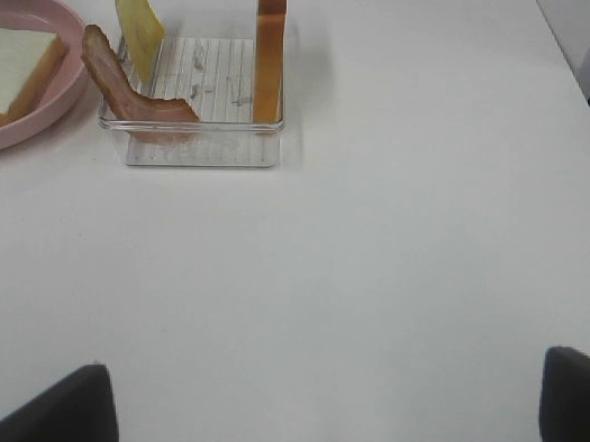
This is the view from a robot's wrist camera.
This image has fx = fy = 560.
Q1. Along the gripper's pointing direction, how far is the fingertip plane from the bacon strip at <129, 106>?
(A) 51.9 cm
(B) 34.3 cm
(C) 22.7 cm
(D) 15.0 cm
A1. B

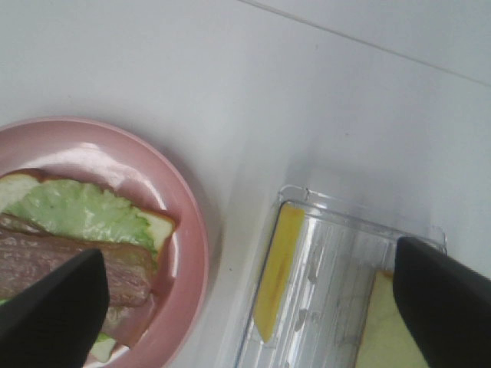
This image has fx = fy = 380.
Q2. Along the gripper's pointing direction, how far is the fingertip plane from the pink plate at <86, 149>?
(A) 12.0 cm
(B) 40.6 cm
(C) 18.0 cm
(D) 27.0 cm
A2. C

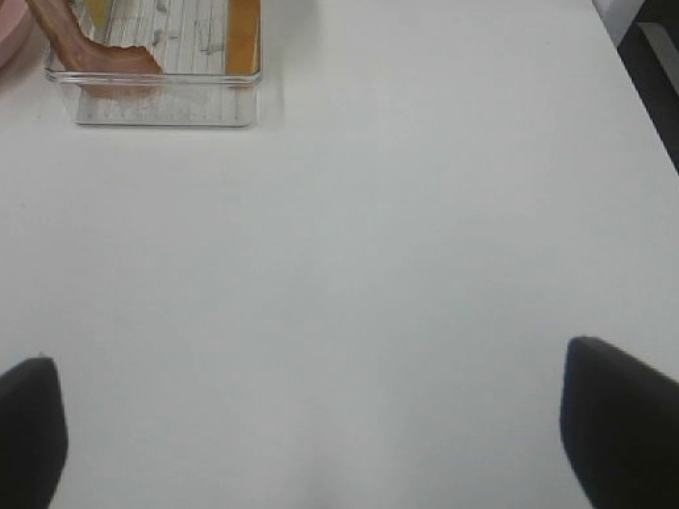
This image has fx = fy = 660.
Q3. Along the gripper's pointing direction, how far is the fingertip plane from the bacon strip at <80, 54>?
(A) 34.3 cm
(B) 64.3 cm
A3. A

